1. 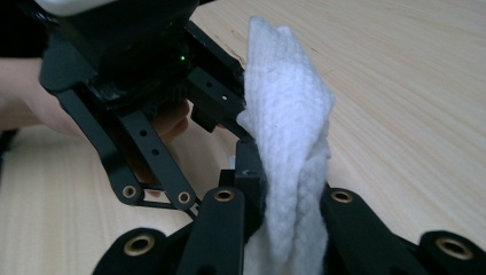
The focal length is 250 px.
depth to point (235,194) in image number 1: 7.2 centimetres
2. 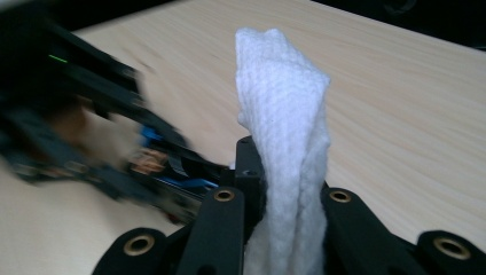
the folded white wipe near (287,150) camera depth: 7.9 centimetres
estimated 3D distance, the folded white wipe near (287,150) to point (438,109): 23.8 centimetres
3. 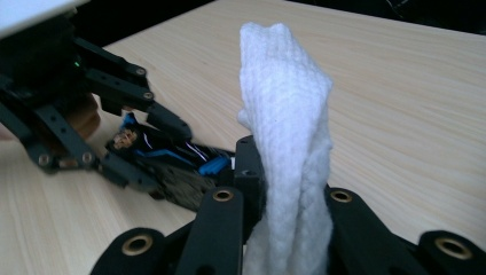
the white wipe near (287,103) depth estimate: 8.4 centimetres
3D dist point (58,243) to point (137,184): 8.9 centimetres
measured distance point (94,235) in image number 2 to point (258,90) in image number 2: 16.3 centimetres
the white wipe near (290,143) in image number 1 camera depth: 7.8 centimetres
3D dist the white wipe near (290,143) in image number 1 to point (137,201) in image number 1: 6.8 centimetres
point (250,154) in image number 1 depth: 8.7 centimetres
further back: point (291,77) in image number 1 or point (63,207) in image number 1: point (63,207) in image number 1
